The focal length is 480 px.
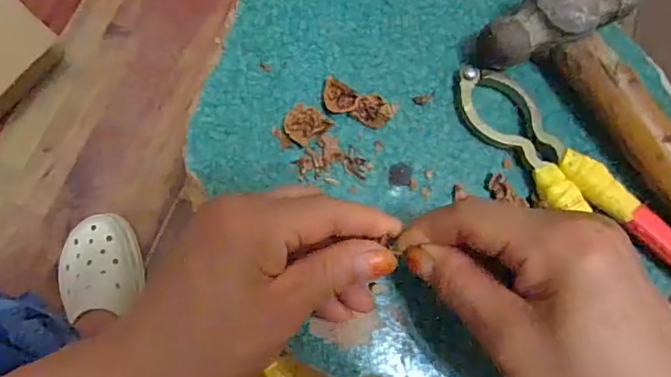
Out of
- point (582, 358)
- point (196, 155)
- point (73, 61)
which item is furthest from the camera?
point (73, 61)

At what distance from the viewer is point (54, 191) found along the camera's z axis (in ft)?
2.325

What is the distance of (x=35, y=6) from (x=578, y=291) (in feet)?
2.921

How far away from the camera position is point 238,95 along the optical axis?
28.0cm

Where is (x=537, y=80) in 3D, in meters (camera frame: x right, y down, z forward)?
(0.122, -0.067, 0.302)

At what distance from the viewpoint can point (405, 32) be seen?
302 mm

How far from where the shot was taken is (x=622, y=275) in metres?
0.175

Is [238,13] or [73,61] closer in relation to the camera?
[238,13]

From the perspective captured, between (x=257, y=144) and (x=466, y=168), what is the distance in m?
0.122

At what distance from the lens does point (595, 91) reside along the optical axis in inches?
10.96

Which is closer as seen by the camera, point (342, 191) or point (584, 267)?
point (584, 267)

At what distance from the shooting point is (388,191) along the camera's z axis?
0.277 meters

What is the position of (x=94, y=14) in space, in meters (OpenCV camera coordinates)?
(-0.410, -0.296, 0.770)

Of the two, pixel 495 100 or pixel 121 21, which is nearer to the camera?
pixel 495 100

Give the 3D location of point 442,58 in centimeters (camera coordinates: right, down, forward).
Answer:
(6.5, -8.1, 30.0)

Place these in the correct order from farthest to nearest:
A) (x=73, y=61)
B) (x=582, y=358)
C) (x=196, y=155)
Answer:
1. (x=73, y=61)
2. (x=196, y=155)
3. (x=582, y=358)

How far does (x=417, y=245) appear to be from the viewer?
22.8 centimetres

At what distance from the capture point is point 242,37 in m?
0.287

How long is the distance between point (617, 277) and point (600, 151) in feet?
0.464

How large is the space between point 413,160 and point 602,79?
0.364ft

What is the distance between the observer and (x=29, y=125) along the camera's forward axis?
2.385ft

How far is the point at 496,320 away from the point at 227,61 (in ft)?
0.659

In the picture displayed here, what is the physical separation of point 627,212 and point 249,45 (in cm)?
23.0
